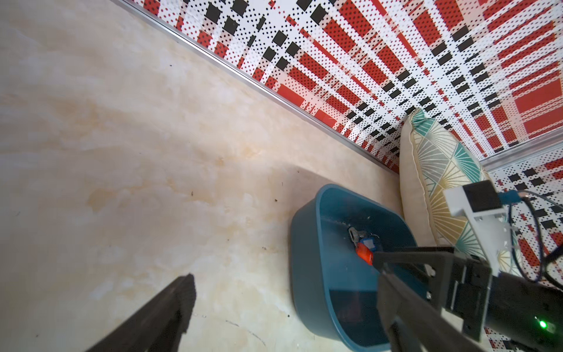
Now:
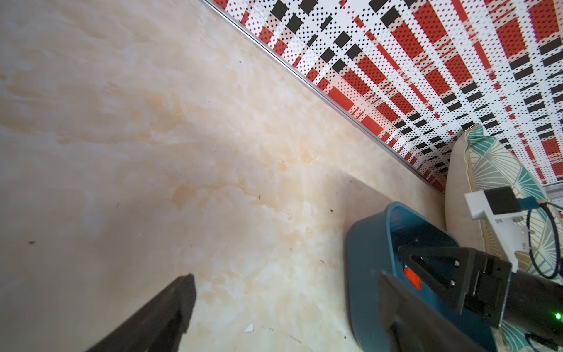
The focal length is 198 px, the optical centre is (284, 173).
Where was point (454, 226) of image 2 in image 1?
[406, 203]
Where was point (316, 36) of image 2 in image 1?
[254, 37]
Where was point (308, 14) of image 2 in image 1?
[242, 16]
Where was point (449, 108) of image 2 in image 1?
[390, 96]
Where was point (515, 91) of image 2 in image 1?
[442, 75]
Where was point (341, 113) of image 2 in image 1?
[290, 109]
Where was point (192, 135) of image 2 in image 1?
[113, 140]
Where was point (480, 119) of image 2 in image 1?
[420, 103]
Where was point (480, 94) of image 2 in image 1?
[414, 80]
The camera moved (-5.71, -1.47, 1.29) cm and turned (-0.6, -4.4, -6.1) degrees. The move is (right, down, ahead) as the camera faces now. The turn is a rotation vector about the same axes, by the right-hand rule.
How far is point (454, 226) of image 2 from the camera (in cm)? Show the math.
Match in image 1: (406, 203)
Lens distortion: small
Without the rotation = (406, 203) rotated by (0.6, 4.4, 6.1) degrees = (424, 217)
Shift in x = 424 − 454 = -30 px
Pixels from centre = 424 − 284 = 140 px
Depth = (focal length × move right − pixels from centre × move ahead) / shift = (198 × (-5.71) − 140 × 1.29) / (-30) = (-1130.58 − 180.6) / (-30) = -1311.18 / (-30) = 43.7 cm
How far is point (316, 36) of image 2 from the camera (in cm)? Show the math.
Match in image 1: (254, 37)
Lens distortion: small, but non-square pixels can throw off triangulation
Depth by eye ≈ 34.4 cm
